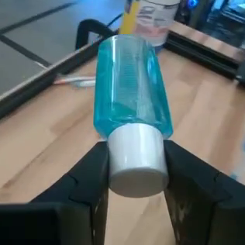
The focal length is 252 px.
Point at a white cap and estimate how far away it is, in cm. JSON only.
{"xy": [135, 160], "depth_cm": 8.7}
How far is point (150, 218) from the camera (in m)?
0.345
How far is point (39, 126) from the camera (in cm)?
42.3
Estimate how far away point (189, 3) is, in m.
2.294
